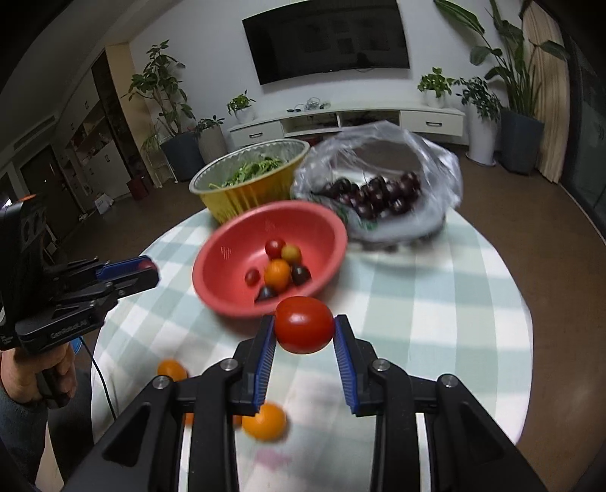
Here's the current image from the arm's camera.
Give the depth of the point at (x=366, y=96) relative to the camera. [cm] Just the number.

156.8

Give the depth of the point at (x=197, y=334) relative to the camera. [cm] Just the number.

26.7

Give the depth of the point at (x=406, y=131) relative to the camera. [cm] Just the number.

23.4

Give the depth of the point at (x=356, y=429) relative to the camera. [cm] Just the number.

16.1

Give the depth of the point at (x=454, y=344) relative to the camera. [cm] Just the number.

19.2

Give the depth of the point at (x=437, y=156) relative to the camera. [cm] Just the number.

21.4

